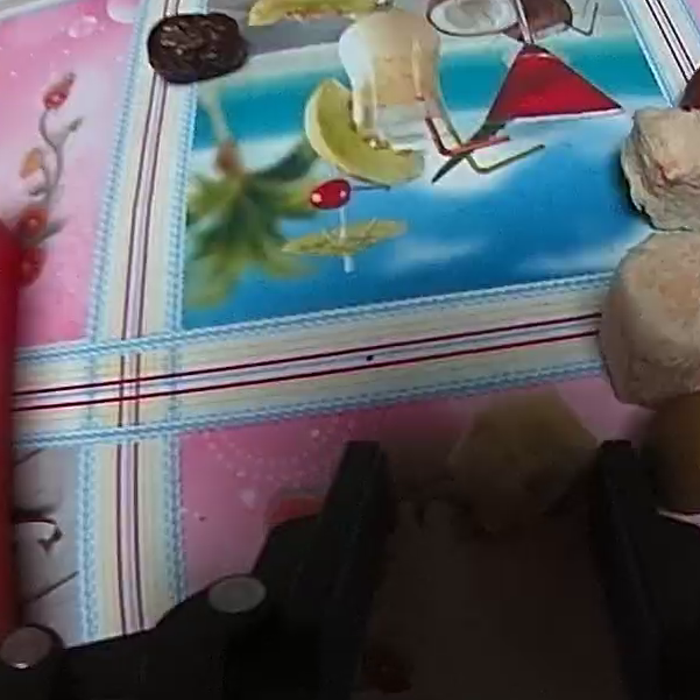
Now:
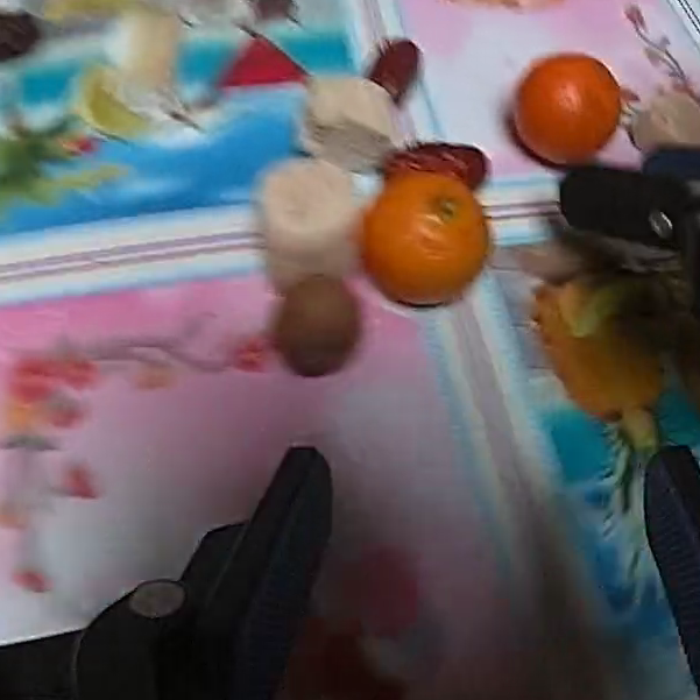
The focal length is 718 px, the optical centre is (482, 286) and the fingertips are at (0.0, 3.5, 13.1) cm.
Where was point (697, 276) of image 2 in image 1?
out of view
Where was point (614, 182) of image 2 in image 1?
out of view
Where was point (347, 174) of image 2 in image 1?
out of view
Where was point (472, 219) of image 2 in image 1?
out of view
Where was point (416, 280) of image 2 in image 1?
out of view
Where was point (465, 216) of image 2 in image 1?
out of view
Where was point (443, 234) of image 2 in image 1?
out of view
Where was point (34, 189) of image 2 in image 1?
[269, 254]
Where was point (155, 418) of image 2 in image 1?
[493, 584]
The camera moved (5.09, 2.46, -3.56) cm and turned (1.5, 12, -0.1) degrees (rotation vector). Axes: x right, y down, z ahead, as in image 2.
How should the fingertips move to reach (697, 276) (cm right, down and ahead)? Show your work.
In image 1: out of view, so can't triangulate
Depth by eye ~ 12.1 cm
Right of the camera = (x - centre x) * depth / focal length = (697 - 482) * 12.1 / 718 = 3.6 cm
Down from the camera = (y - centre y) * depth / focal length = (276 - 286) * 12.1 / 718 = -0.2 cm
From the fingertips = (right, down, depth) - fingertips = (3.6, -0.2, 12.1) - (0.0, 3.5, 13.1) = (3.6, -3.7, -1.0) cm
Between the fingers? no
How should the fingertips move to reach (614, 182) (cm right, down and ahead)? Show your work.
In image 1: out of view, so can't triangulate
Depth by eye ~ 17.2 cm
Right of the camera = (x - centre x) * depth / focal length = (614 - 482) * 17.2 / 718 = 3.2 cm
Down from the camera = (y - centre y) * depth / focal length = (182 - 286) * 17.2 / 718 = -2.5 cm
From the fingertips = (right, down, depth) - fingertips = (3.2, -2.5, 17.2) - (0.0, 3.5, 13.1) = (3.2, -6.0, 4.1) cm
Between the fingers? no
